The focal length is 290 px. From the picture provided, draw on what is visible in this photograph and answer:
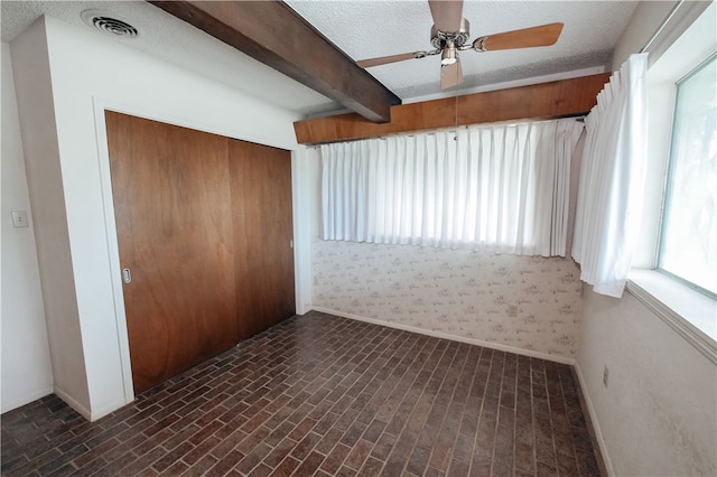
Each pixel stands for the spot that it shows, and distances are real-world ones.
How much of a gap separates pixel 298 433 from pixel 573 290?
2.56 meters

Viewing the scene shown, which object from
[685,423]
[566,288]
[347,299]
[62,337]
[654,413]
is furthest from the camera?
[347,299]

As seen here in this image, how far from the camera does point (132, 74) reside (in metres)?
2.06

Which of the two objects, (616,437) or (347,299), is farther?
(347,299)

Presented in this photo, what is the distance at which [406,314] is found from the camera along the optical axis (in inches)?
133

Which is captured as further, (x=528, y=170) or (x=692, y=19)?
(x=528, y=170)

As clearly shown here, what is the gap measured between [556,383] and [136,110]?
12.7ft

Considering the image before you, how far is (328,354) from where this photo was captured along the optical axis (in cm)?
286

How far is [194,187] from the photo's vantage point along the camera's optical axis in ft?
8.30

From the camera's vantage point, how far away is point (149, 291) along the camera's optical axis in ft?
7.45

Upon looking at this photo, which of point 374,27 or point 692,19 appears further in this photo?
point 374,27

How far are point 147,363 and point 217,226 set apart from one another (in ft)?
4.07

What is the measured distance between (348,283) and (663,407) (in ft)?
9.55

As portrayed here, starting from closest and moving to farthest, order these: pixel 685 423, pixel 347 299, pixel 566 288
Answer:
pixel 685 423, pixel 566 288, pixel 347 299

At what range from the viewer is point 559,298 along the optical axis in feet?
8.68

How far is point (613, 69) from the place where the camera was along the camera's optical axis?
2121 millimetres

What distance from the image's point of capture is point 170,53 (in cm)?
211

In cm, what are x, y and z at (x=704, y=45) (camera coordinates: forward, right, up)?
(121, 145, 81)

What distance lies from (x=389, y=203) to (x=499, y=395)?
206cm

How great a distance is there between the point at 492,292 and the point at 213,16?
9.78ft

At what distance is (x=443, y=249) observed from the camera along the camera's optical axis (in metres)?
3.08

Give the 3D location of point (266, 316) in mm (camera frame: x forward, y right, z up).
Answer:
(3395, -1085, -914)

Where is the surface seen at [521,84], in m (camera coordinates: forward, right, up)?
(2.66, 1.50, 1.42)
